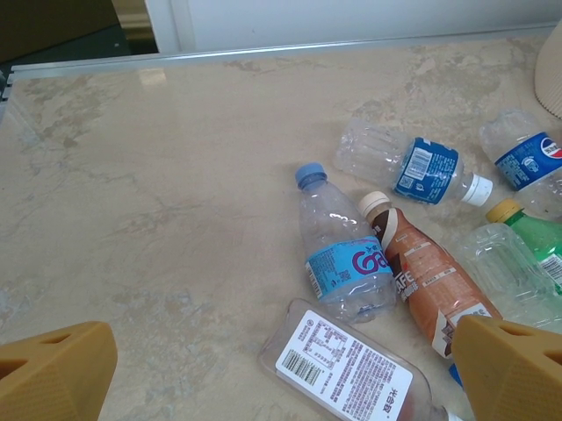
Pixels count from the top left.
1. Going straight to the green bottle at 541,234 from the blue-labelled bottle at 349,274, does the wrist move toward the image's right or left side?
Right.
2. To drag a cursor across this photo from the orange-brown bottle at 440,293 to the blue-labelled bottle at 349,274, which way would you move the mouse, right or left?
Left.
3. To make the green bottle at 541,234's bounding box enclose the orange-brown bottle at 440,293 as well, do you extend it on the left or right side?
Left.
